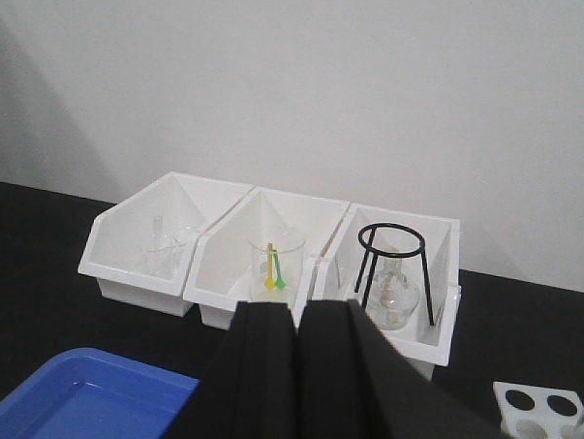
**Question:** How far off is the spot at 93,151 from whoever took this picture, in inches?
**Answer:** 36.7 inches

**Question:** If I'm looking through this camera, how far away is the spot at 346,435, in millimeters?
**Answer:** 74 millimeters

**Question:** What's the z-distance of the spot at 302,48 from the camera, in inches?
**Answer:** 28.0 inches

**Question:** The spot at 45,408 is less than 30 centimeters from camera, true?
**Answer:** no

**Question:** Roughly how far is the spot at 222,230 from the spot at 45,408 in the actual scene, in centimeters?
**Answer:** 27.8 centimeters

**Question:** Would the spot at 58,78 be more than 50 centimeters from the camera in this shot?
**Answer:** yes

